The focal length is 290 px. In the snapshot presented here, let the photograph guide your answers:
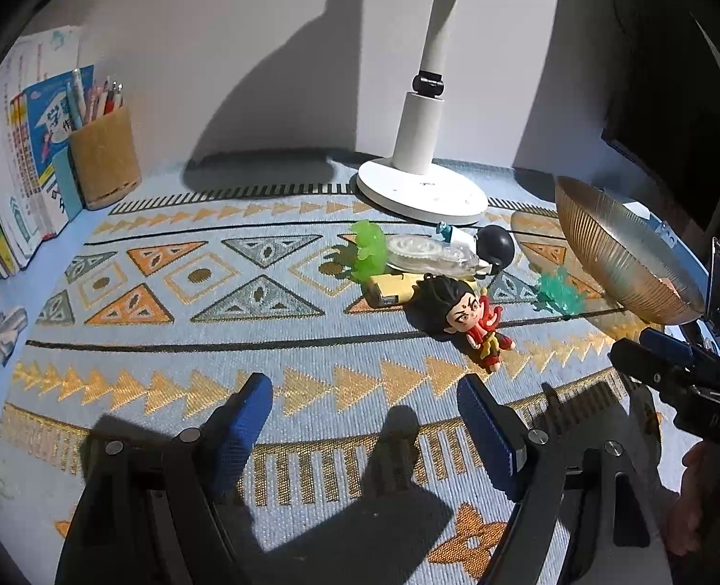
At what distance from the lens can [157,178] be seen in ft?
1.01

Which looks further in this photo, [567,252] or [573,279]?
[567,252]

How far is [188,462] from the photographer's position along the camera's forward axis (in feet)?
0.19

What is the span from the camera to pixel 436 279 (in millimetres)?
174

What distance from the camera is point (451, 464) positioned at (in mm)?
117

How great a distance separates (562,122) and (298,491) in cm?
59.5

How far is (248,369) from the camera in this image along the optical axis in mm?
143

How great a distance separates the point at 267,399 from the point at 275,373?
0.127 feet

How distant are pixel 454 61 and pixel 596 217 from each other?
316 mm

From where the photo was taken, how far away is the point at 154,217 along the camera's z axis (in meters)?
0.24

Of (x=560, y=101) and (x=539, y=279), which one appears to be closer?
(x=539, y=279)

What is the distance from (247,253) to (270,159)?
0.661 feet

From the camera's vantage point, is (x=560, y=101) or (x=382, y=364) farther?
(x=560, y=101)

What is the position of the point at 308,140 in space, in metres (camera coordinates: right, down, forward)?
(-0.069, -0.207, 0.352)

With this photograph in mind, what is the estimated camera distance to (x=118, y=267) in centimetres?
18.4

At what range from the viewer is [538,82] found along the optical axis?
0.30 m

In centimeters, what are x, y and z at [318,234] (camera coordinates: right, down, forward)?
(-3.5, -4.9, 23.9)

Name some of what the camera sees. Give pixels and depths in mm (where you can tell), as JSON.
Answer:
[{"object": "clear tape dispenser", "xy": [427, 254]}, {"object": "yellow block", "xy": [394, 289], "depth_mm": 183}, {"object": "dark monitor", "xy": [672, 117]}, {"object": "small figurine", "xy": [469, 315], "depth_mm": 159}, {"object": "cork pen holder", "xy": [106, 160]}]
